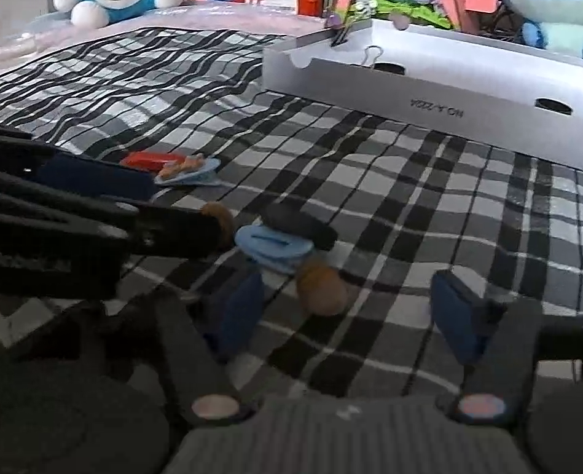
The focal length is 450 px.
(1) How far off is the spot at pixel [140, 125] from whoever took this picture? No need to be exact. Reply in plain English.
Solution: Its depth is about 307 mm.
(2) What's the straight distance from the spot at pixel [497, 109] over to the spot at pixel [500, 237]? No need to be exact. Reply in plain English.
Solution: They're about 110 mm apart.
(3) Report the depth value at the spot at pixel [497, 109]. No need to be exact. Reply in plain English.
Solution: It's about 266 mm away.
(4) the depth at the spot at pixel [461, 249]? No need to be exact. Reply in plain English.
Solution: The camera is 195 mm from the spot at pixel [461, 249].
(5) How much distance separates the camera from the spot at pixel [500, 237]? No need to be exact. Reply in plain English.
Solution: Its depth is about 201 mm.
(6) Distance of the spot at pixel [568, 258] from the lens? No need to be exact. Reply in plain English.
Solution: Approximately 187 mm.
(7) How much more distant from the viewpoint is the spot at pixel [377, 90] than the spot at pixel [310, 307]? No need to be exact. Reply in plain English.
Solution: Roughly 135 mm farther from the camera.
